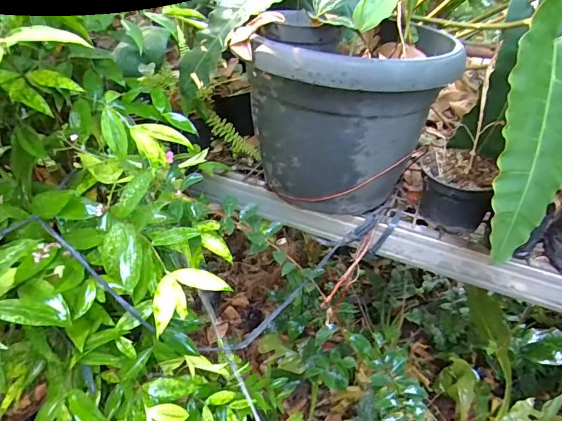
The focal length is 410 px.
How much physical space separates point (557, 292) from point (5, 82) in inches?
36.56

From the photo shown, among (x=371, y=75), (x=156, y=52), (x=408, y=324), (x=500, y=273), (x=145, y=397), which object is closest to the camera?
(x=371, y=75)

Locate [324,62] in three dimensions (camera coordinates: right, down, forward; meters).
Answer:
(0.058, -0.197, 0.545)

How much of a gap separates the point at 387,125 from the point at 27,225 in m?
0.61

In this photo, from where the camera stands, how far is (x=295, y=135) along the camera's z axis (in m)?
0.66

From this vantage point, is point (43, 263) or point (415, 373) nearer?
point (43, 263)

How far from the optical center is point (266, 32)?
58.8cm

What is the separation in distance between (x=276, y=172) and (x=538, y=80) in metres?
0.43

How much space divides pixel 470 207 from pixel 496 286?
0.505 feet

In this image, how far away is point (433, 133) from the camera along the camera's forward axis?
1.06m

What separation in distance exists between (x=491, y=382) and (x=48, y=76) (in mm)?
1785

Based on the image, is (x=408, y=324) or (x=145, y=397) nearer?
(x=145, y=397)

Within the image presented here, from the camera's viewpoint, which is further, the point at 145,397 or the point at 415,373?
the point at 415,373

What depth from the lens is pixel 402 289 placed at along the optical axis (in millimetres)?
2053

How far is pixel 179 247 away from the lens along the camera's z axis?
0.76 meters

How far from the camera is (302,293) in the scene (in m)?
1.59

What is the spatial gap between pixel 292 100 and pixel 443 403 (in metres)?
1.35

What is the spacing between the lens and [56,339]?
69.8 cm

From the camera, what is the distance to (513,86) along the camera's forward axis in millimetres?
548

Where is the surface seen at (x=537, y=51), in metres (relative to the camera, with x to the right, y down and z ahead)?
(0.352, -0.218, 0.549)

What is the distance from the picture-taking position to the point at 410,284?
6.606 ft

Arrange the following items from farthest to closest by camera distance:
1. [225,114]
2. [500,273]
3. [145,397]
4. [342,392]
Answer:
[342,392] > [225,114] > [145,397] > [500,273]

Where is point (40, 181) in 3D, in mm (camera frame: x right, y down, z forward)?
(-408, -49, 718)
